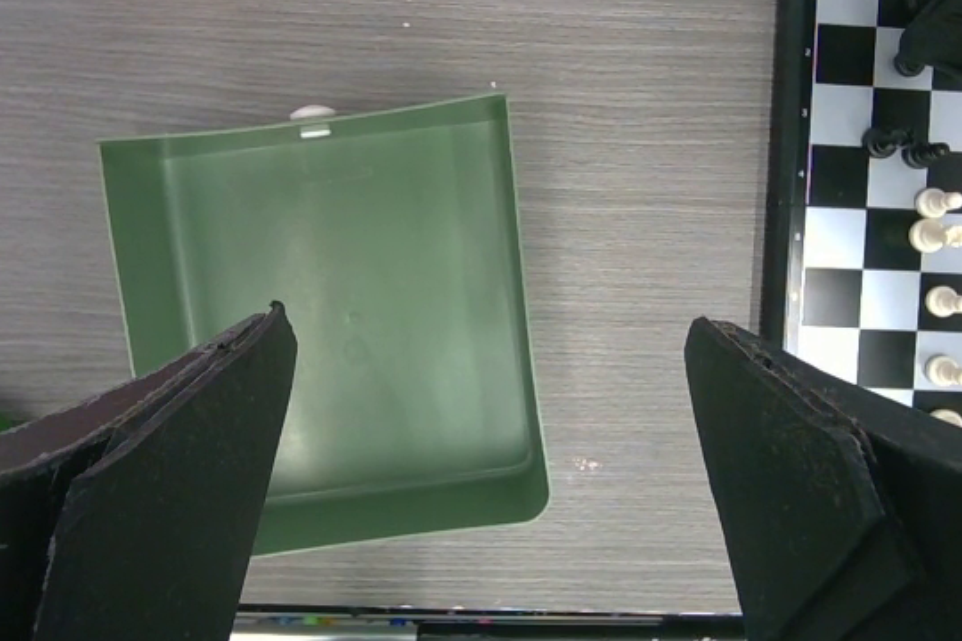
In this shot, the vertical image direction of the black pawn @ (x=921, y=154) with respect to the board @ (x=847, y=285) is up.
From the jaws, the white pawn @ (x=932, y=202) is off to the right as seen in the photo.
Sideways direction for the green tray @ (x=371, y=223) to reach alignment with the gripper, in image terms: right.
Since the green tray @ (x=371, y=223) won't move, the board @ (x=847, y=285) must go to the left in the image to meet it.
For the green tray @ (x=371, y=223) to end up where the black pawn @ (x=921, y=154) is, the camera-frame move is 285 millimeters right, 35 millimeters up and 15 millimeters back.
